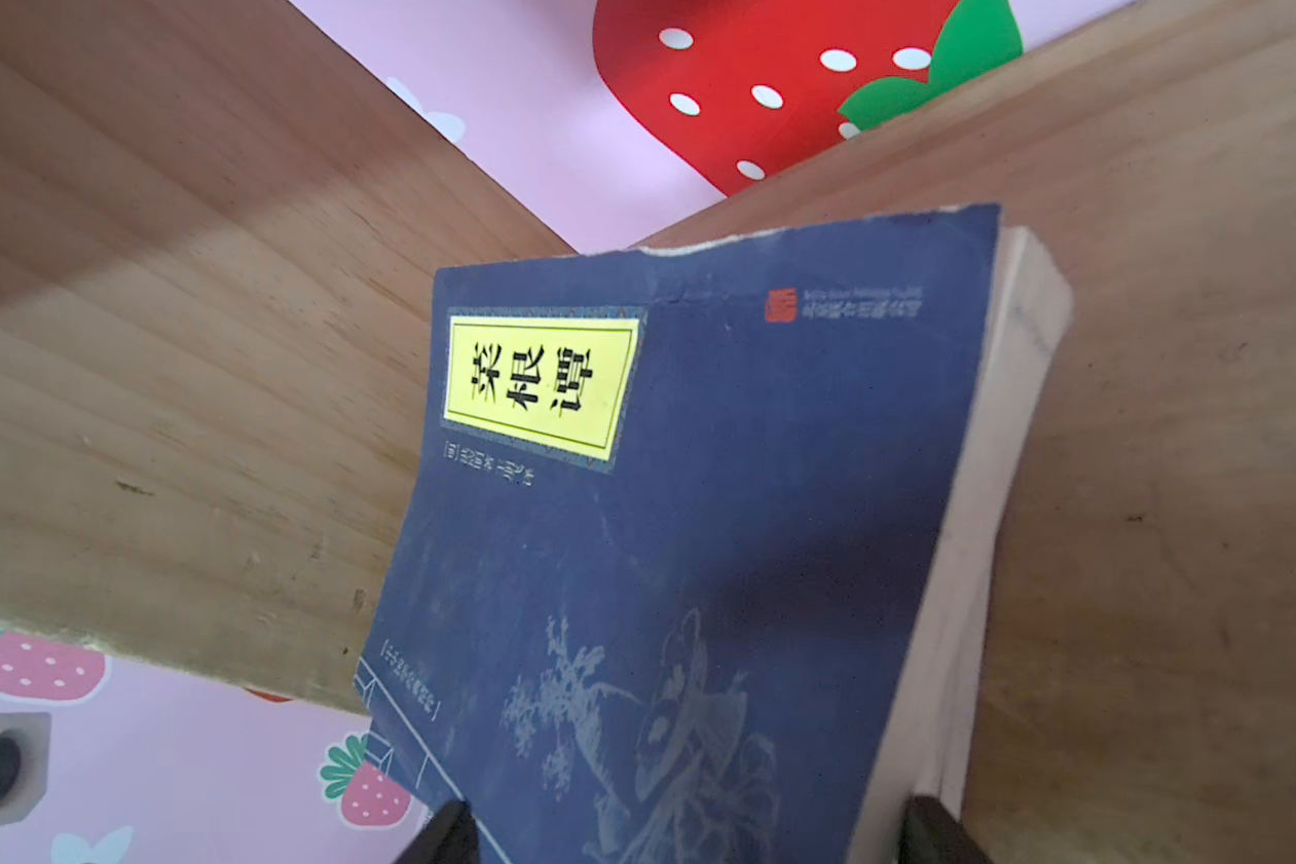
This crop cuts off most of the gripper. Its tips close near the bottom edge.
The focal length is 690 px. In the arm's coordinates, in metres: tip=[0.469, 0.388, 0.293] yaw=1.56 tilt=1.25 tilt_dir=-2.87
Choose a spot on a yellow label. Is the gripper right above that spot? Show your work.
Yellow label: pixel (539, 374)
Where the gripper would land: (744, 859)
Offset right in the picture ≈ -0.045 m
Offset up in the picture ≈ 0.108 m
Picture right, in the arm's axes = (cos(yaw), sin(yaw)) = (cos(1.56), sin(1.56)) = (0.011, 1.000)
Picture up, in the arm's axes = (-sin(yaw), cos(yaw)) = (-1.000, 0.011)
Move = offset right * picture right + offset up * picture up = -0.045 * (0.011, 1.000) + 0.108 * (-1.000, 0.011) = (-0.108, -0.044) m
Target = tip + move = (0.469, 0.388) + (-0.108, -0.044) = (0.361, 0.344) m
Distance to move = sqrt((-0.108)^2 + (-0.044)^2) = 0.117 m
Lined up (within 0.02 m)? 0.117 >= 0.02, so no
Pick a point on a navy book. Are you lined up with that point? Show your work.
Navy book: pixel (634, 661)
Where the gripper would land: (744, 859)
Offset right in the picture ≈ -0.021 m
Offset up in the picture ≈ 0.034 m
Picture right, in the arm's axes = (cos(yaw), sin(yaw)) = (cos(1.56), sin(1.56)) = (0.011, 1.000)
Picture up, in the arm's axes = (-sin(yaw), cos(yaw)) = (-1.000, 0.011)
Move = offset right * picture right + offset up * picture up = -0.021 * (0.011, 1.000) + 0.034 * (-1.000, 0.011) = (-0.034, -0.021) m
Target = tip + move = (0.469, 0.388) + (-0.034, -0.021) = (0.435, 0.367) m
Distance to move = sqrt((-0.034)^2 + (-0.021)^2) = 0.040 m
Lined up (within 0.02 m)? 0.040 >= 0.02, so no
